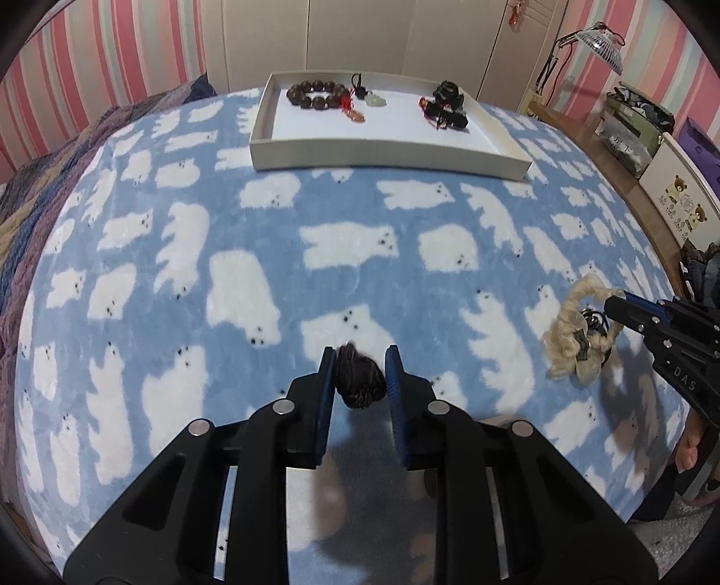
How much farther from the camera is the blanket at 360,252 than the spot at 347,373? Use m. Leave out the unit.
0.094

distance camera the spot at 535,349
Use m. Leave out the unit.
0.186

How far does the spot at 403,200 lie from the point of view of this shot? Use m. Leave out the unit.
0.247

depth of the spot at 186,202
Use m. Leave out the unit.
0.215

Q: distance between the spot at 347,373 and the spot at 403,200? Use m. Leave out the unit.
0.181

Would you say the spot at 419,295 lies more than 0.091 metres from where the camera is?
yes

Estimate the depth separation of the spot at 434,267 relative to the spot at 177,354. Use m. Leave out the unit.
0.061

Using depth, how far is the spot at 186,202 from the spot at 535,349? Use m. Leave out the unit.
0.331

